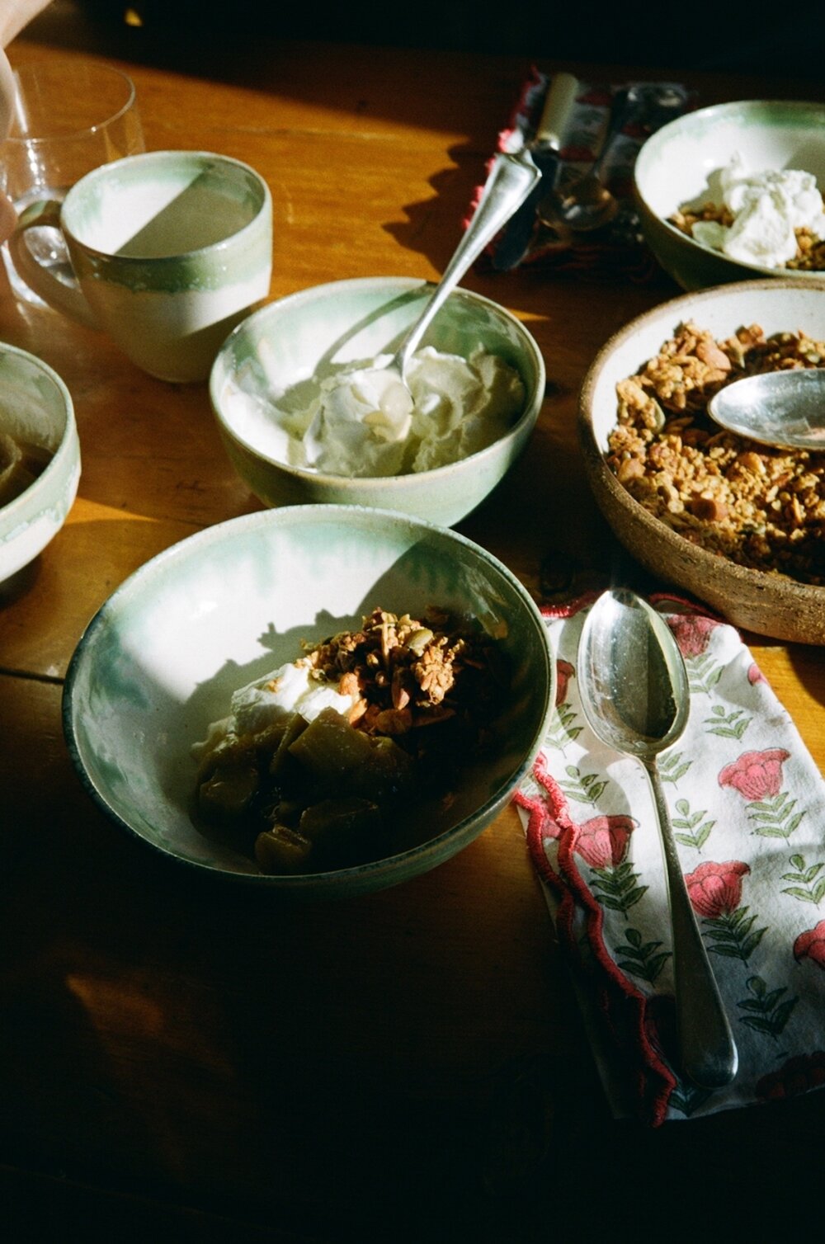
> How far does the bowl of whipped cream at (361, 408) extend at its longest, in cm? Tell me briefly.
Approximately 13.3 centimeters.
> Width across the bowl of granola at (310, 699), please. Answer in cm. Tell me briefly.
roughly 16.3 centimeters
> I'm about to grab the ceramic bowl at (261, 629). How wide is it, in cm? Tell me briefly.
Looks like 16.8 centimeters.
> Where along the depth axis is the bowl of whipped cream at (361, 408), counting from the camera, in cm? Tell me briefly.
Around 49.9 centimeters.
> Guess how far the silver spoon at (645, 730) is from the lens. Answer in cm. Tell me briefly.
Looks like 43.4 centimeters.
